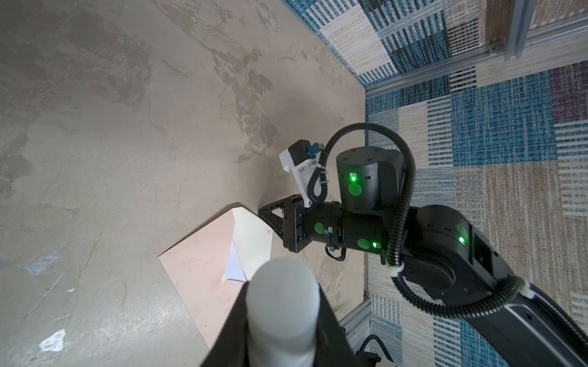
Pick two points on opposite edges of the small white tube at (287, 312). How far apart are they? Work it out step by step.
Physical size ≈ 2.2 cm
Edges: (247, 312), (318, 312)
Size in pixels = 318 - 247 = 71 px
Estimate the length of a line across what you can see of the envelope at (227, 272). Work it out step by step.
Physical size ≈ 16.0 cm
Edges: (183, 302), (271, 245)
Size in pixels = √((271 - 183)² + (302 - 245)²) = 105 px
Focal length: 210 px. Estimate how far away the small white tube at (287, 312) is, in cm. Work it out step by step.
Distance = focal length · physical size / size in pixels = 210 · 2.2 / 71 = 6.5 cm
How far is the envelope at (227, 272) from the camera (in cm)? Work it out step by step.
Distance = focal length · physical size / size in pixels = 210 · 16.0 / 105 = 32.0 cm
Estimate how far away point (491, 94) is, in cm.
57.8
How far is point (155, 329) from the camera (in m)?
0.251
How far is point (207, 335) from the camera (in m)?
0.297
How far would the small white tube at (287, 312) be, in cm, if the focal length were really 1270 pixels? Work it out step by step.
Distance = focal length · physical size / size in pixels = 1270 · 2.2 / 71 = 39.4 cm
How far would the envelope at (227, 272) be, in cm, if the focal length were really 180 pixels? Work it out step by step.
Distance = focal length · physical size / size in pixels = 180 · 16.0 / 105 = 27.4 cm
